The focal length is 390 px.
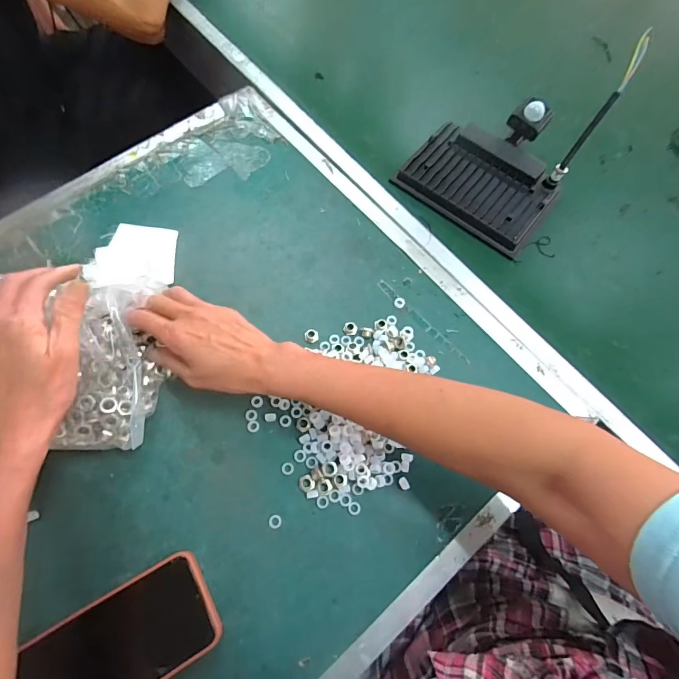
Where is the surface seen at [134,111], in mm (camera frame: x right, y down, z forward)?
(-413, -460, 785)

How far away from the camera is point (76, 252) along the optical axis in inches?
17.99

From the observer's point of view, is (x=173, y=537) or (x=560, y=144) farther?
(x=560, y=144)

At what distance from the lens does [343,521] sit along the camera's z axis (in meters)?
0.354

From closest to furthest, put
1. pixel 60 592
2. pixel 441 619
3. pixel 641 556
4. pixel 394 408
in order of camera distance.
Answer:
1. pixel 641 556
2. pixel 394 408
3. pixel 60 592
4. pixel 441 619

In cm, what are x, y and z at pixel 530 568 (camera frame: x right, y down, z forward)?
(23.0, 27.6, 46.9)

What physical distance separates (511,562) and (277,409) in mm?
347

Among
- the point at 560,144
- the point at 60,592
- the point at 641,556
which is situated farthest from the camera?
the point at 560,144

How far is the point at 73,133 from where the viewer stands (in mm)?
761

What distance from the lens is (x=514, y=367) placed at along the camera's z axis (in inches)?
16.08

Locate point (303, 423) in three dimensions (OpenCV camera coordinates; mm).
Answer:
(-35, 82, 382)

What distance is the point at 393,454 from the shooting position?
37.3 cm

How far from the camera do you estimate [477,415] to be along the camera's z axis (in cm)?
26.2

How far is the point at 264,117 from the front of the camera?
0.529m

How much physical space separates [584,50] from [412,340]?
608 mm

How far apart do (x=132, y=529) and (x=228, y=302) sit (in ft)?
0.773

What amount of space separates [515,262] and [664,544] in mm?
353

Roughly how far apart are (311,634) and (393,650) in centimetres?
11.3

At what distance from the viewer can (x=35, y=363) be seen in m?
0.281

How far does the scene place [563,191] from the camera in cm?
50.6

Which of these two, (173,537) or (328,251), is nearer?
(173,537)

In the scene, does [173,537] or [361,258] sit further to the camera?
[361,258]

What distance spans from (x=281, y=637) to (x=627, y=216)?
61.0 cm
